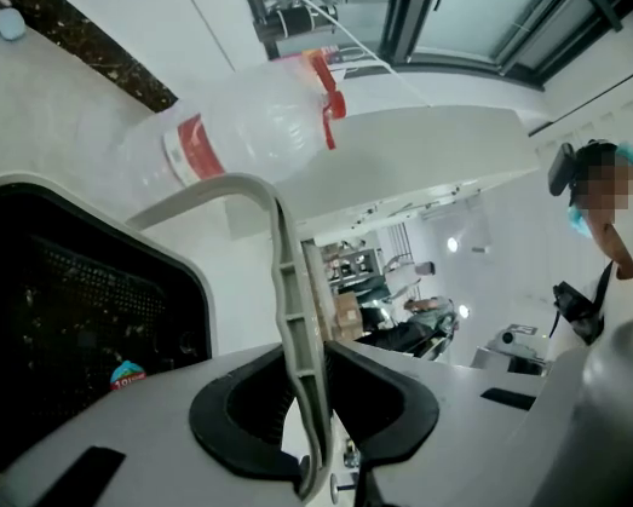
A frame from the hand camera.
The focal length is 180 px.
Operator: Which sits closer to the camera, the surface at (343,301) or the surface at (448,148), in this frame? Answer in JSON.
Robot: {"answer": "surface at (448,148)"}
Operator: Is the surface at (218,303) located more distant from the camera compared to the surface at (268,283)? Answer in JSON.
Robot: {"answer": false}
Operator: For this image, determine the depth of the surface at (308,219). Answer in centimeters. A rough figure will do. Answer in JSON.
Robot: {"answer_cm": 76}
